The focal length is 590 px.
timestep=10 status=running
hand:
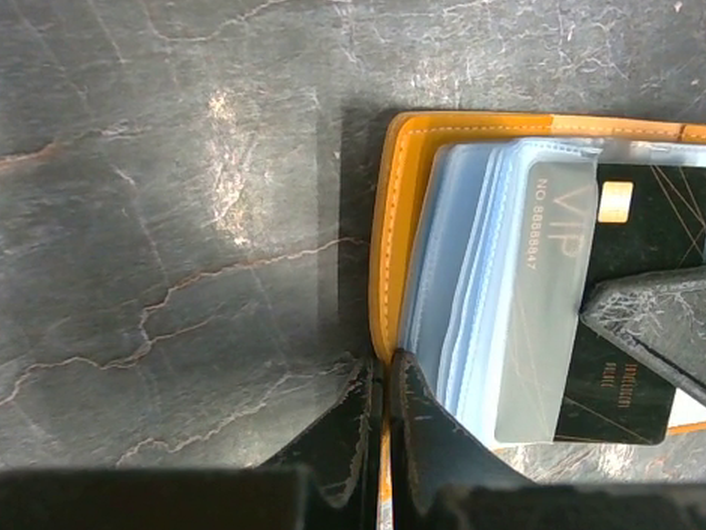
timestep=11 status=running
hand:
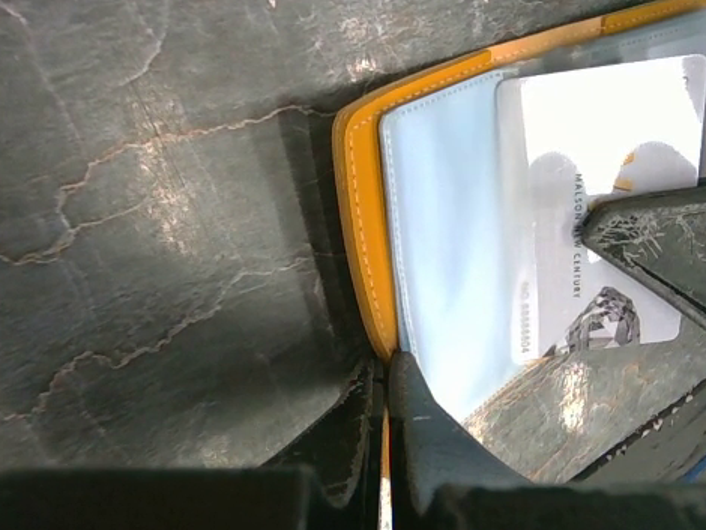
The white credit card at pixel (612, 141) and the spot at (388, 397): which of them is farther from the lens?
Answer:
white credit card at pixel (612, 141)
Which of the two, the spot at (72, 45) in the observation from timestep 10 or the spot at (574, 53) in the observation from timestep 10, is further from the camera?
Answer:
spot at (574, 53) in the observation from timestep 10
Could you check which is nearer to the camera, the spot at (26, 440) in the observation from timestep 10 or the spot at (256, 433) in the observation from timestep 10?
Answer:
spot at (26, 440) in the observation from timestep 10
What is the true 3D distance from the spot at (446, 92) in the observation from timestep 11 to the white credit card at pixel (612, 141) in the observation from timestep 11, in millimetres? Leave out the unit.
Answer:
56
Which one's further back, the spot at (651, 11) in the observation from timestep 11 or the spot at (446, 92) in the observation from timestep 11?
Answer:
spot at (651, 11) in the observation from timestep 11
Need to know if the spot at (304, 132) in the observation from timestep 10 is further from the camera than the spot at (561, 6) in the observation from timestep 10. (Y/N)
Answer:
N.
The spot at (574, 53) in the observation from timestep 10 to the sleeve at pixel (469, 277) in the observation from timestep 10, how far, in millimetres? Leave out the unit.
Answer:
69
